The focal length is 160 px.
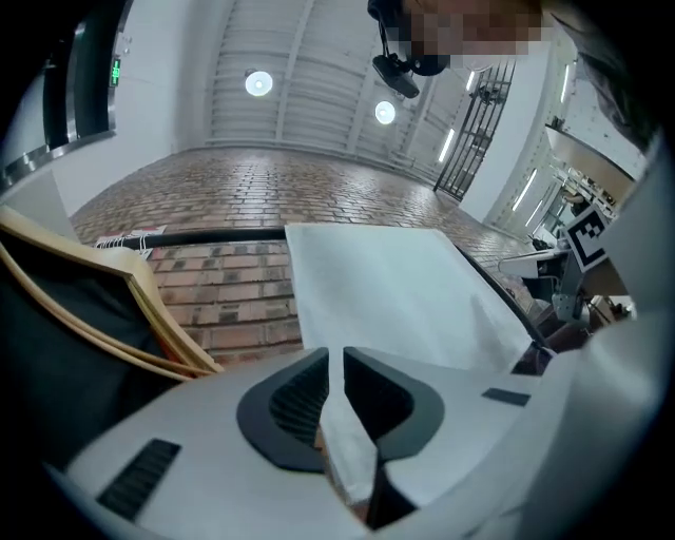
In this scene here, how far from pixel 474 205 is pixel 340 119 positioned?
12.150 feet

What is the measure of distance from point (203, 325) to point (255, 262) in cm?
23.8

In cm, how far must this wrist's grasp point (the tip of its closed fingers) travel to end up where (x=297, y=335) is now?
27.2

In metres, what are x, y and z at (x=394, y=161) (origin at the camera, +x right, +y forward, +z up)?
(1.780, 4.182, 3.170)

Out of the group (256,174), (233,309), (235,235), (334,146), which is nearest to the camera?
(235,235)

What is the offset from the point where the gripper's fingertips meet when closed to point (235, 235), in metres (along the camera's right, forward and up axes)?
(-0.185, 0.141, 0.107)

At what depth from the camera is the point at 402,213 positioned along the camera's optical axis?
3.851 feet

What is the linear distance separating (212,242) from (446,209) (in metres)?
2.701

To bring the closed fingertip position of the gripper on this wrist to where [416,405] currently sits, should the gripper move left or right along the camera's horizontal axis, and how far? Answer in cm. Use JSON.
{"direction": "right", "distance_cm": 2.2}

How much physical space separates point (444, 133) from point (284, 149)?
5231 mm

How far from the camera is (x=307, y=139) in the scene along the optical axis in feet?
10.903

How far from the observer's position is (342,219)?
2.660 feet

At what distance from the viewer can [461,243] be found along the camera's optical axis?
3.598 feet

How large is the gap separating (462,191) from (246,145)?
15.949 feet

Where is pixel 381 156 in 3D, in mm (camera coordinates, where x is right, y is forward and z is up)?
(1341, 4126, 3275)

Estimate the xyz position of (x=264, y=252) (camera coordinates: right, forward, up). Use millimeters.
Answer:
(-241, 504, 45)

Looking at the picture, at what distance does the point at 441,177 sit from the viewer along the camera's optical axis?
3.137 m

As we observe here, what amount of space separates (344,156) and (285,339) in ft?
14.727

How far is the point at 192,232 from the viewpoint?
221 mm

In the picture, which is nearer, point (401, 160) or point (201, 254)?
point (201, 254)

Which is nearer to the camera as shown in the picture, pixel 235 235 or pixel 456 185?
pixel 235 235

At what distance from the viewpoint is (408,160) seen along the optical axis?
4.213m

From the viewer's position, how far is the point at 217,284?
0.374 m

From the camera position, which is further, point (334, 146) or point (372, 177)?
point (334, 146)

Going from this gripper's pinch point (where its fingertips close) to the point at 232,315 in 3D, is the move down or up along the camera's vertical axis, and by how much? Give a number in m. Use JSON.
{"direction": "down", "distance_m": 0.065}

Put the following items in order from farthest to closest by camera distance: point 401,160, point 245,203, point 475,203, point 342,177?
point 401,160 → point 475,203 → point 342,177 → point 245,203

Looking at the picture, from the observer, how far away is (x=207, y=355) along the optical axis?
0.688 ft
